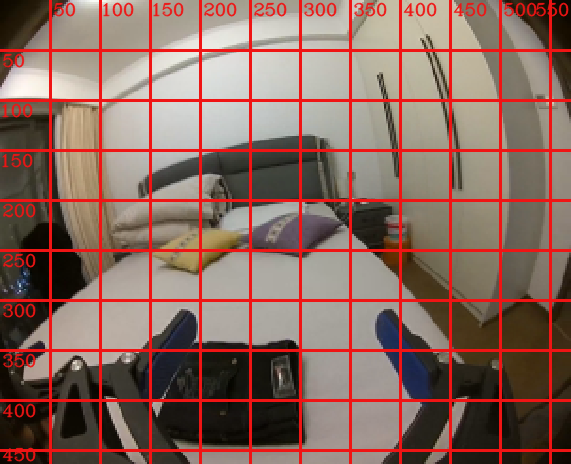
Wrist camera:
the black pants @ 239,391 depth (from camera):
34.2 centimetres
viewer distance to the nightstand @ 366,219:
181.9 centimetres
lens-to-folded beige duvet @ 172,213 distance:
142.9 centimetres
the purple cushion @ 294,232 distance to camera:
102.2 centimetres
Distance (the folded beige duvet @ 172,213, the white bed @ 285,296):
117.3 centimetres
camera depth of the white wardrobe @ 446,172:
108.1 centimetres
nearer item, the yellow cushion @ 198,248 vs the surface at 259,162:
the yellow cushion @ 198,248
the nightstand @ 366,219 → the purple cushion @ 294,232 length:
105.7 centimetres
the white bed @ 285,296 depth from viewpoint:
70.4 centimetres
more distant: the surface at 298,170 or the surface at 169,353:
the surface at 298,170
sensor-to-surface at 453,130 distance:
88.0 centimetres
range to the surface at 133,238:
146.6 centimetres
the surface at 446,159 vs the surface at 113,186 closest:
the surface at 446,159
